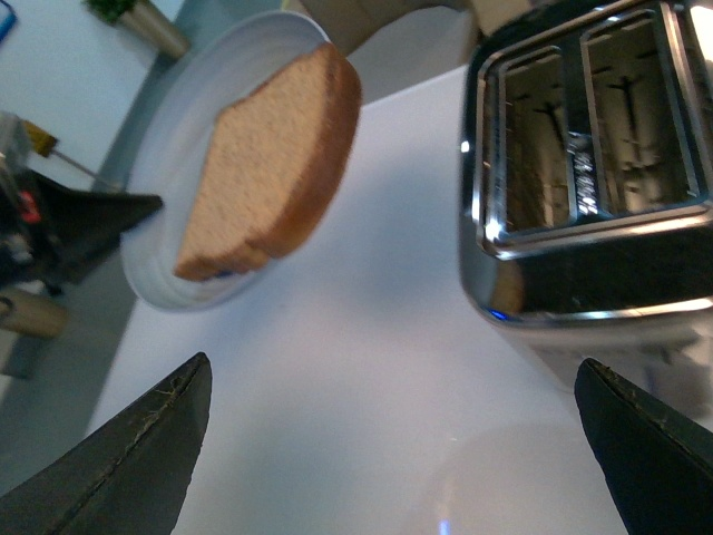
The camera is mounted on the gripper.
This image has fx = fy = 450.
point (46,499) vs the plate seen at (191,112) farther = The plate seen at (191,112).
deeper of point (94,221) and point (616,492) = Point (94,221).
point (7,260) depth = 10 inches.
